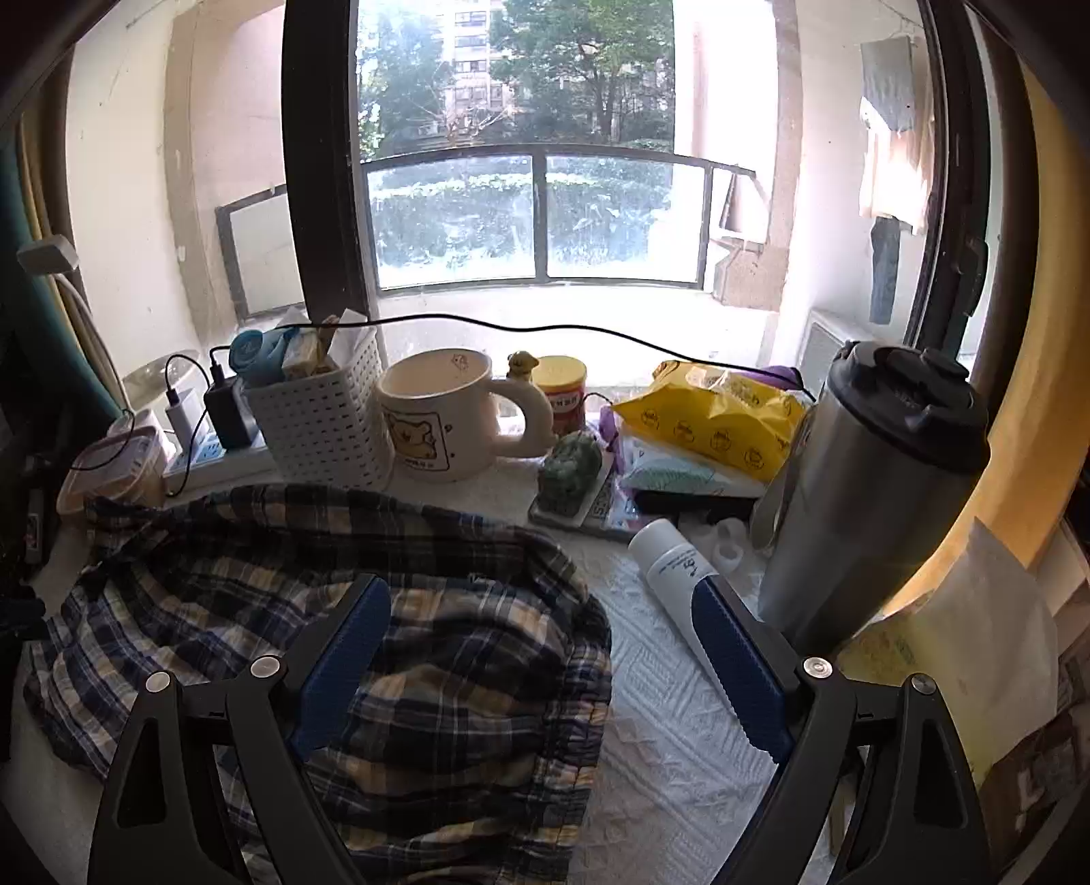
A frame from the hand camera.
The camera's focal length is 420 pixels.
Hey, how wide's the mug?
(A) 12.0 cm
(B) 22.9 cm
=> A
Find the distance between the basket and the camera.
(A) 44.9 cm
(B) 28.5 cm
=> B
